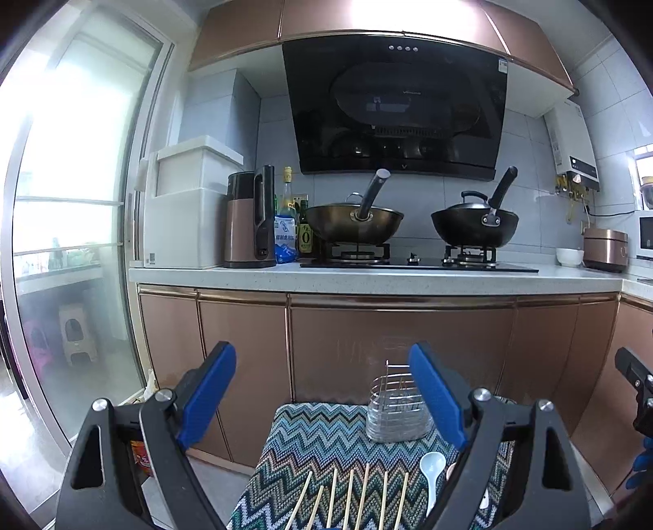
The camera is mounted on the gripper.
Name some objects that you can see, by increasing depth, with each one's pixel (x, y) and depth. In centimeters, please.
- white spoon: [432, 464], 32.9 cm
- metal wire utensil holder: [397, 411], 41.8 cm
- white plastic container: [186, 182], 58.6 cm
- black wok: [484, 224], 59.9 cm
- black wok: [363, 222], 68.4 cm
- black range hood: [358, 102], 69.9 cm
- glass bottle: [287, 208], 86.7 cm
- glass bottle: [305, 242], 102.4 cm

